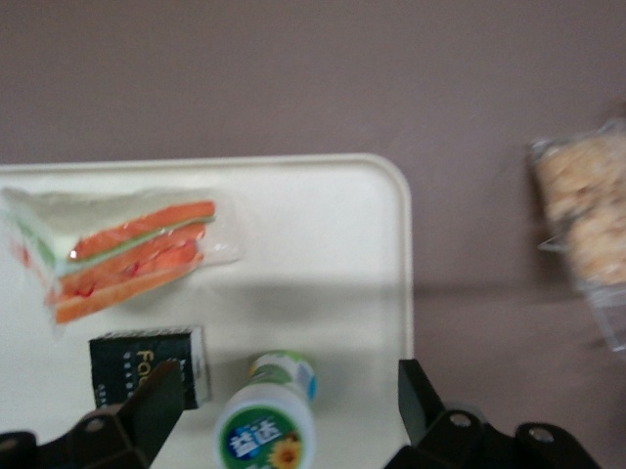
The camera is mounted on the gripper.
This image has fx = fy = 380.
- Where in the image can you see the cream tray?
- (323, 254)
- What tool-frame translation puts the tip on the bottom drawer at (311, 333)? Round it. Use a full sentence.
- I don't see any bottom drawer in this image.
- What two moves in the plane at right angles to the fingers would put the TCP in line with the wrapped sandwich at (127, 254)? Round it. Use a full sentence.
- To aim the arm at the wrapped sandwich at (127, 254), jog it 10 cm to the left and 4 cm up.
